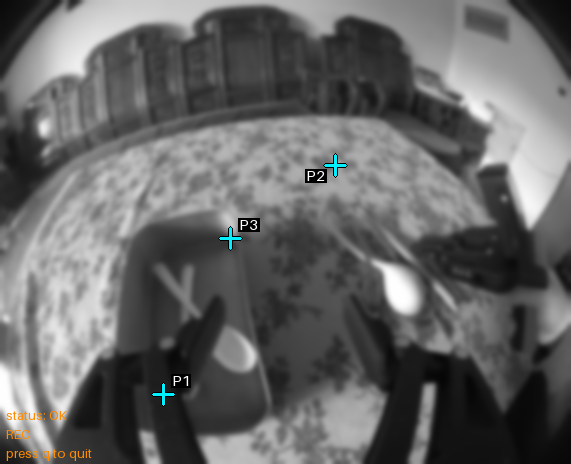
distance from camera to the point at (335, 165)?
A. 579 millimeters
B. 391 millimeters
B.
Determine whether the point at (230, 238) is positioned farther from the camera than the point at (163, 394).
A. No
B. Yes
B.
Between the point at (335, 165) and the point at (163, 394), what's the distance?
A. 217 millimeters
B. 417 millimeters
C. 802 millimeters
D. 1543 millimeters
B.
